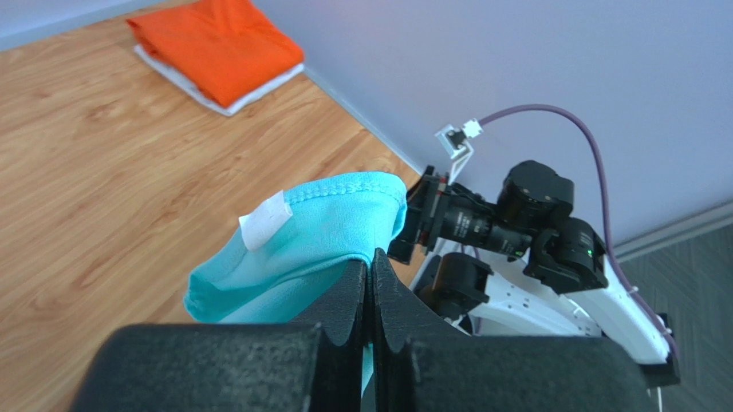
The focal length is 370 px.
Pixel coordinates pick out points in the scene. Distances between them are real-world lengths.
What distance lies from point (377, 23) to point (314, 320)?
2.355 ft

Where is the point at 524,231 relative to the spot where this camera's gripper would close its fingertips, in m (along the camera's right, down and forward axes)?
(0.171, 0.005, 0.262)

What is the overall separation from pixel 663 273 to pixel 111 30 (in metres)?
2.80

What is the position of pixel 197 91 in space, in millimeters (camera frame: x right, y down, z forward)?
(-299, -203, 636)

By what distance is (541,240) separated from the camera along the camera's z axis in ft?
1.32

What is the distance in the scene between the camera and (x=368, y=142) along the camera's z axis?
0.78m

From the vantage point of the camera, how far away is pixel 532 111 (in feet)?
2.15

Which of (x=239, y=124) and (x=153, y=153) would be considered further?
(x=239, y=124)

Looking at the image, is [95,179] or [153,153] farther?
[153,153]

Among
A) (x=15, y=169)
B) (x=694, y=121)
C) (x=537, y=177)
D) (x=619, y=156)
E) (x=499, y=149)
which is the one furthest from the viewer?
(x=499, y=149)

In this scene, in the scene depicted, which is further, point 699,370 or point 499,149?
point 699,370

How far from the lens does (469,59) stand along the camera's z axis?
65.2 centimetres

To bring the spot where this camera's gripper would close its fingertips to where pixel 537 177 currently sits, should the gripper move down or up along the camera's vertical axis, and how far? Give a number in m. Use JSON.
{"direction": "up", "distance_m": 0.052}

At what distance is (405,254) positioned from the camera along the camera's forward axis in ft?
1.37

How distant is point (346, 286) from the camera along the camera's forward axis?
102 millimetres

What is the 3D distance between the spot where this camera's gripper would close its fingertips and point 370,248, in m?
0.01

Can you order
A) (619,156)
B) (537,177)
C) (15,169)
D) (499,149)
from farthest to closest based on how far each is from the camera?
(499,149) > (619,156) > (15,169) > (537,177)

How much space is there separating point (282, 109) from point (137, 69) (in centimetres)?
24.4

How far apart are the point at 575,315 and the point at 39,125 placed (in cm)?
77.8

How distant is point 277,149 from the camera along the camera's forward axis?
67.0cm

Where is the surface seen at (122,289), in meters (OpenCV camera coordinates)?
(-0.317, 0.102, 0.469)

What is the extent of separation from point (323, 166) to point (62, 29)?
0.47 m

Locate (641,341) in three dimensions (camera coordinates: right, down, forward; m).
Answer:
(0.335, 0.164, 0.456)

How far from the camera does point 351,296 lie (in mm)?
95

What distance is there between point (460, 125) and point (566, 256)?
1.326 ft

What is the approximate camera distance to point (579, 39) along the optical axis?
0.55 metres

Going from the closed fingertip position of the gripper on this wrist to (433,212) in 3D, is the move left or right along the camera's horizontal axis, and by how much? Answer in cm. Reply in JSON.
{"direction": "right", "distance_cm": 6.8}
